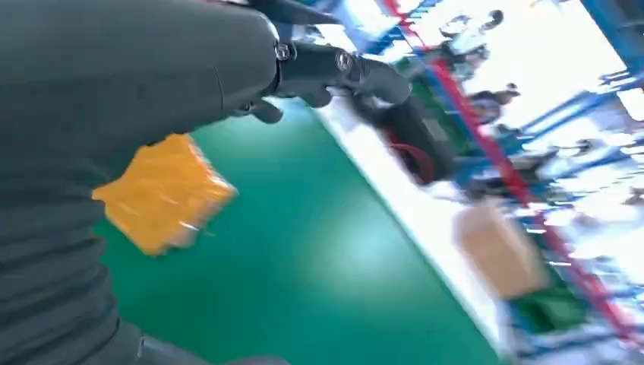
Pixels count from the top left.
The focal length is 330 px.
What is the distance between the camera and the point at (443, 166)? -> I'd say 88.7 cm.
